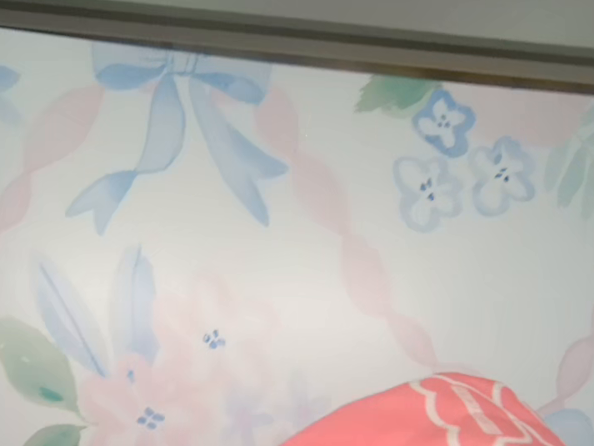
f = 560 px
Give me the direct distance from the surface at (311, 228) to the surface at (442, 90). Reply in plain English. From the surface at (311, 228) to the surface at (442, 90) it is 0.158 meters.
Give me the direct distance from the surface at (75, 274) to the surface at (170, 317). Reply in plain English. From the surface at (75, 274) to the surface at (170, 317) it is 0.078 meters.
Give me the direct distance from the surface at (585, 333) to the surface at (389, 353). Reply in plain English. From the surface at (585, 333) to the surface at (389, 353) it is 0.169 meters.
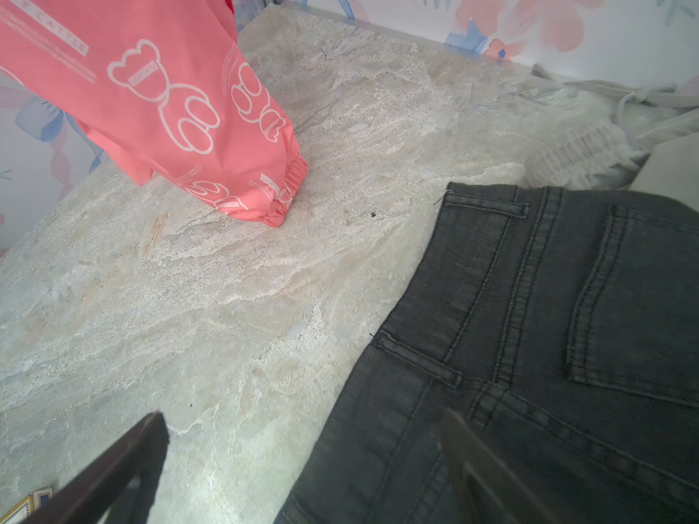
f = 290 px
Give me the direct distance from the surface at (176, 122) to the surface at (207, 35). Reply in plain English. From the surface at (176, 122) to the surface at (207, 35) it is 0.057 meters.
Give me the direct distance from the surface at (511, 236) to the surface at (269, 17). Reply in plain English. From the surface at (511, 236) to the surface at (269, 17) it is 0.515 meters.
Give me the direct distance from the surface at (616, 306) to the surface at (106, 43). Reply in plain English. From the surface at (616, 306) to the surface at (106, 43) it is 0.348 meters.
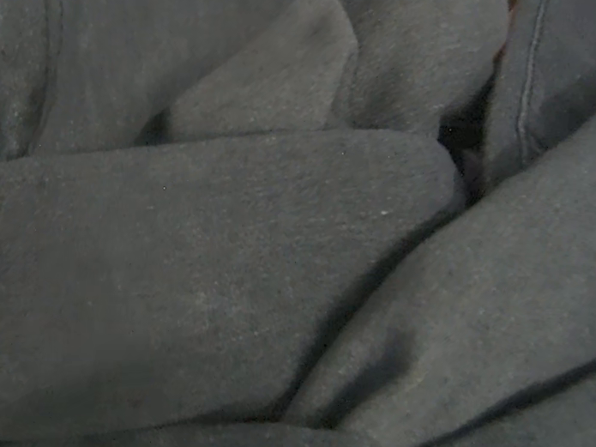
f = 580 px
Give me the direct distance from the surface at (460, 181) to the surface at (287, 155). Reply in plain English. From the surface at (460, 181) to the surface at (287, 155) it is 0.067 meters.
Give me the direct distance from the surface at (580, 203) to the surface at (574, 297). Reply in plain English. From the surface at (580, 203) to the surface at (574, 297) it is 0.030 meters.
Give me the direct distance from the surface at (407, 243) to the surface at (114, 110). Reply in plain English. From the surface at (407, 243) to the surface at (114, 110) it is 0.093 meters.
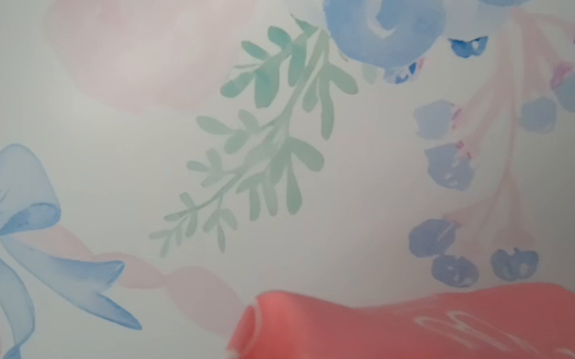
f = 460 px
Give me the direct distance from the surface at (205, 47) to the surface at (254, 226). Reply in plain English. From the surface at (205, 47) to the surface at (254, 226) it is 0.108 meters.
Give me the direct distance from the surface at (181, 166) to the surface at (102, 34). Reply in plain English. From the surface at (181, 166) to the surface at (102, 34) it is 0.093 meters.
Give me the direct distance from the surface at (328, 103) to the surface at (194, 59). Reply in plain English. From the surface at (328, 103) to the surface at (194, 59) it is 0.083 meters.
